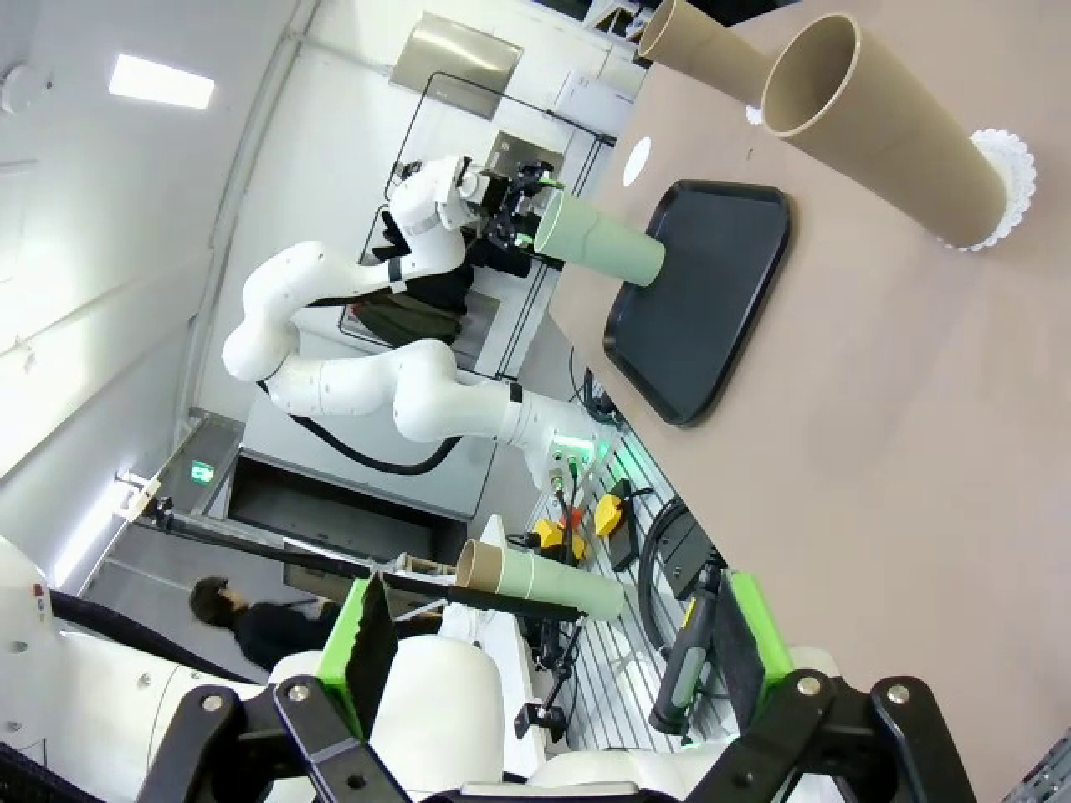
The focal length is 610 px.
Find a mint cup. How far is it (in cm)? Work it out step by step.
Pixel: (574, 233)
Opposite edges: (592, 268), (609, 217)
Size in the image = sqrt((609 - 592)**2 + (268 - 217)**2) = 54 px
Actual size ~ 6.9 cm
Distance = focal length * actual size / size in the image = 610 * 6.9 / 54 = 77.9 cm
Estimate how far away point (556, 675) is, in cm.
96.3
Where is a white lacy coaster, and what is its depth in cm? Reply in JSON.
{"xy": [1006, 151], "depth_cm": 28.9}
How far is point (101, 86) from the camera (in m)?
1.930
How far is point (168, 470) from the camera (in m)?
4.156
